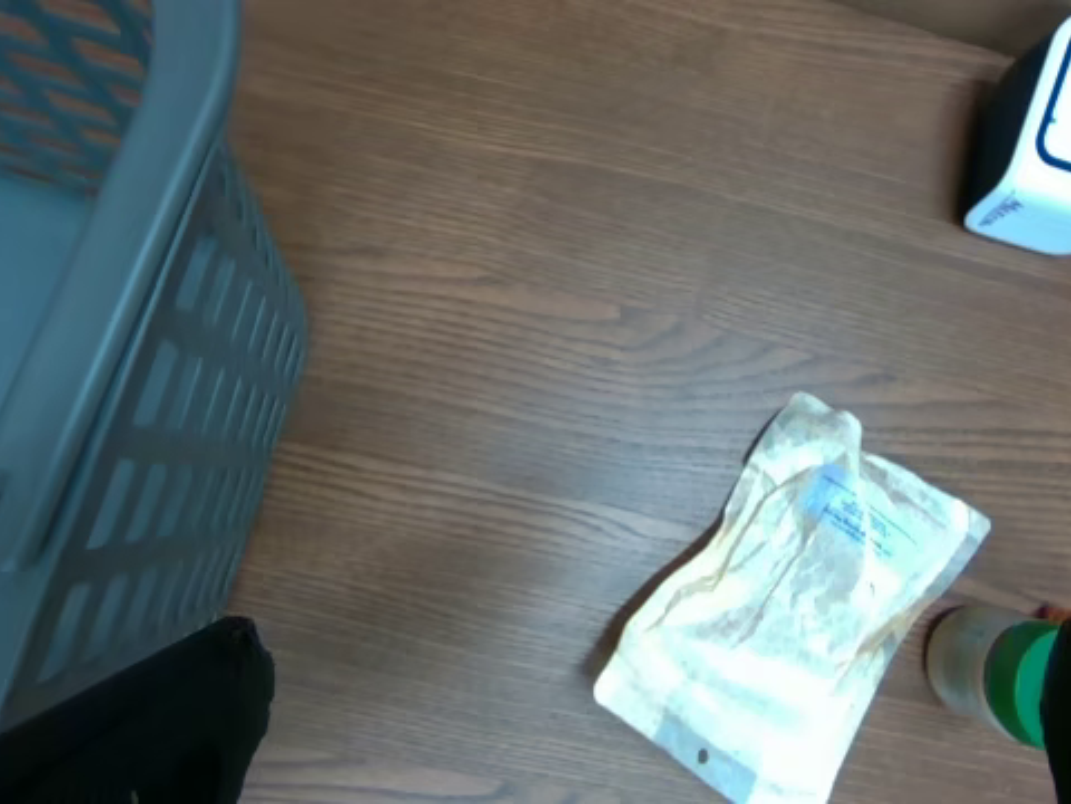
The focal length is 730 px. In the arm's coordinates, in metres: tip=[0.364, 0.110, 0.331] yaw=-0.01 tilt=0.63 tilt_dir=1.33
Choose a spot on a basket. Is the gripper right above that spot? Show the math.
Basket: at (63, 336)
Where the gripper would land: (524, 551)
Offset right in the image ≈ -0.110 m
Offset up in the image ≈ 0.056 m
Image right, in the arm's axes = (cos(yaw), sin(yaw)) = (cos(-0.01), sin(-0.01)) = (1.000, -0.010)
Image up, in the arm's axes = (-sin(yaw), cos(yaw)) = (0.010, 1.000)
Move = offset right · image right + offset up · image up = -0.110 · (1.000, -0.010) + 0.056 · (0.010, 1.000) = (-0.109, 0.057) m
Target = tip + move = (0.364, 0.110) + (-0.109, 0.057) = (0.255, 0.167) m
Distance to move = √((-0.109)² + 0.057²) = 0.123 m
Lined up (within 0.02 m)? 0.123 ≥ 0.02, so no
